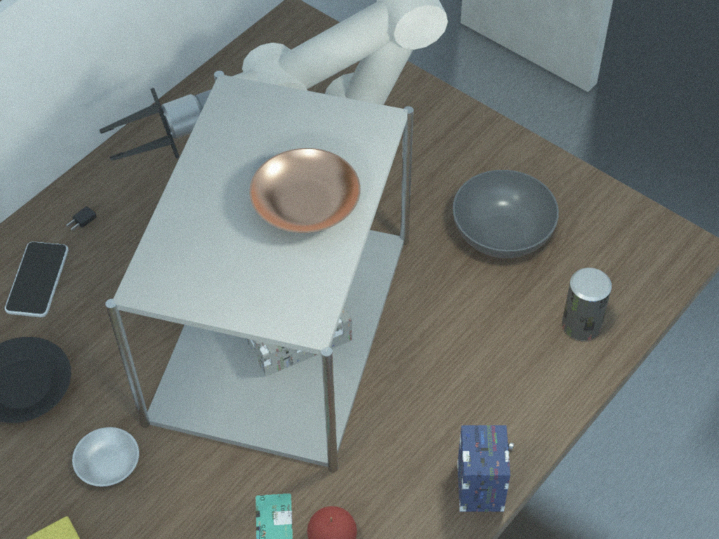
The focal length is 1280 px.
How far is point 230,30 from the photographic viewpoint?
2542mm

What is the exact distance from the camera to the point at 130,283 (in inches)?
70.73

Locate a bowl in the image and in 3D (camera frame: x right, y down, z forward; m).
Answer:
(105,456), at (-0.396, 0.292, 2.004)

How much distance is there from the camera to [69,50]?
2.194 m

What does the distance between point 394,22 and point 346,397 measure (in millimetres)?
614

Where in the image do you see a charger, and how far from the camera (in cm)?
(83, 217), 227.6 cm

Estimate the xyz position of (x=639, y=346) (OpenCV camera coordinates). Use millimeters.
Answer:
(463, 127, 2122)

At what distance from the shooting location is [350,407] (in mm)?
2043

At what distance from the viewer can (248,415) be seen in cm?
203.6

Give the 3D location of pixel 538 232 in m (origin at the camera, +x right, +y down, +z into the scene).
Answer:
(0.314, -0.065, 2.247)

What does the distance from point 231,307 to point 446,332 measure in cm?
49.4

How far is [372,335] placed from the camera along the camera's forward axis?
2125mm

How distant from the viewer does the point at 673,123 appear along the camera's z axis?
3.326 meters

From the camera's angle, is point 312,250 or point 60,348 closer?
point 312,250

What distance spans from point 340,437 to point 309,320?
0.322 meters

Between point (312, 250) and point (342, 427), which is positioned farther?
point (342, 427)

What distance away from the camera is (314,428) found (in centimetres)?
202.1

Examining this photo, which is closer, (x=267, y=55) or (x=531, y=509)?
(x=267, y=55)

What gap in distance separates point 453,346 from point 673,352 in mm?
959
